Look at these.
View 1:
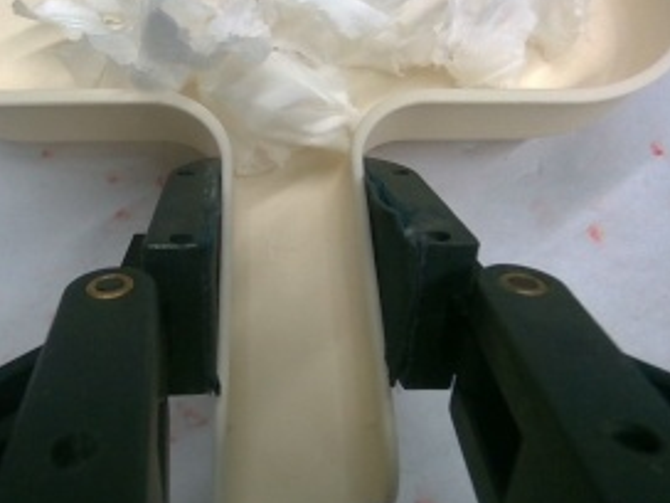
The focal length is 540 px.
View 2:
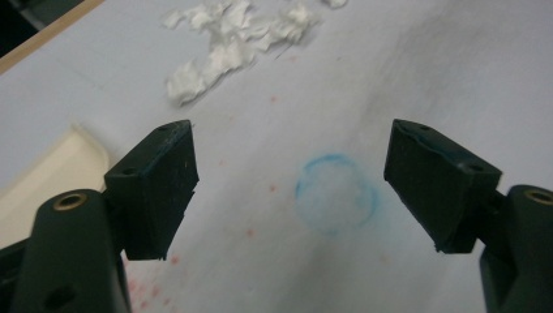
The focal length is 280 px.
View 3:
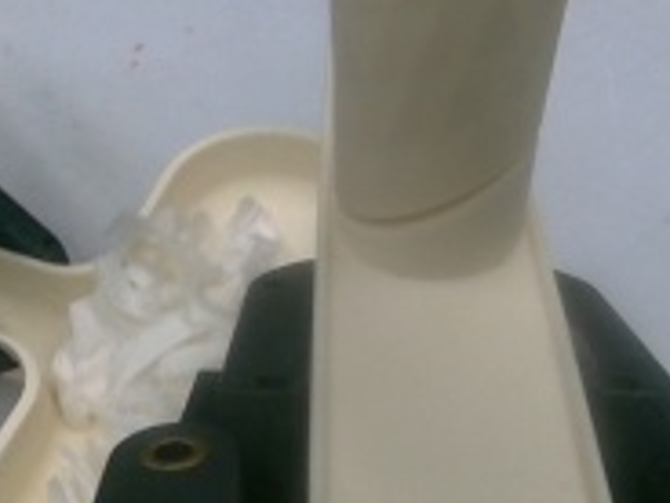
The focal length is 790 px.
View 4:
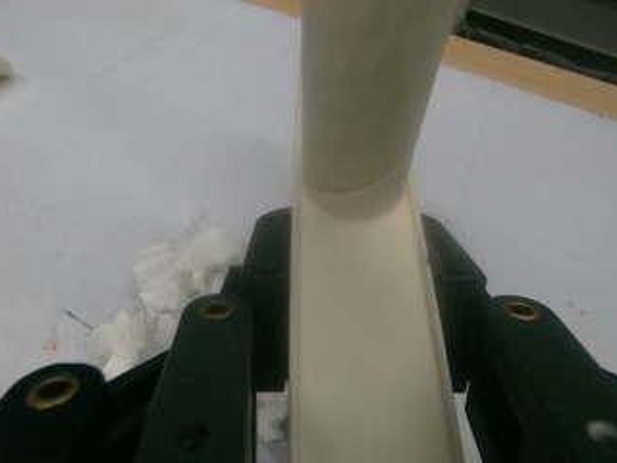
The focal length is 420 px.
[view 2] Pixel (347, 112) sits 19 centimeters from the camera.
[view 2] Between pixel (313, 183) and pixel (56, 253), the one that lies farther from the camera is pixel (313, 183).
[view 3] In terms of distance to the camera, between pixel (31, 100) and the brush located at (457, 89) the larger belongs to pixel (31, 100).
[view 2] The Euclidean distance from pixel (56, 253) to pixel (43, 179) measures 21 centimeters.
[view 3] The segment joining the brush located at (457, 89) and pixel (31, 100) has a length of 27 centimeters.
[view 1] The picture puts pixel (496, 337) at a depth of 7 centimeters.
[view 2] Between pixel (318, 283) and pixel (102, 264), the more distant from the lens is pixel (318, 283).
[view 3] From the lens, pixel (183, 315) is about 19 centimeters away.
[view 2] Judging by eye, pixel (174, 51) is 27 centimeters from the camera.
